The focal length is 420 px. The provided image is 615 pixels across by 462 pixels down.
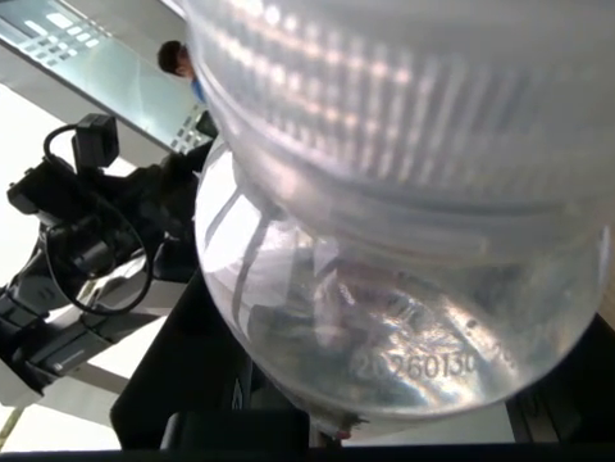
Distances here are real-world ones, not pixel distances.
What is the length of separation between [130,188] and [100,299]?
0.438 ft

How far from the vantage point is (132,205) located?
1.385 ft

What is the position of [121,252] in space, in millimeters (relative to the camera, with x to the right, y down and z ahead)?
(-191, 22, 437)

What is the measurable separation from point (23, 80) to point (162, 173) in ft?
9.200

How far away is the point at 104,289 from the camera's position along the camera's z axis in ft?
1.519

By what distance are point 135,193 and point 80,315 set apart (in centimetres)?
18.0

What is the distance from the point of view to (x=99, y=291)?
1.525 ft

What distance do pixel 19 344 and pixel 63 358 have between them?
2.09 inches

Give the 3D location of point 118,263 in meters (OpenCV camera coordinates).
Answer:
(-0.198, 0.034, 0.448)

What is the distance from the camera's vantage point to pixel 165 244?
437 millimetres

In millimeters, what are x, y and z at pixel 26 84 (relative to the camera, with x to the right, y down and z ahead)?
(-1703, -891, 2588)

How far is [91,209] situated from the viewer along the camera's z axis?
0.425 metres

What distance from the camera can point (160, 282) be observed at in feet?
1.468

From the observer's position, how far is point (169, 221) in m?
0.417

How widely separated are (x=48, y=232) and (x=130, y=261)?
81mm

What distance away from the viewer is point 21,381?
1.709 ft

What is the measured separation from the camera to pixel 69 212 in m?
0.420
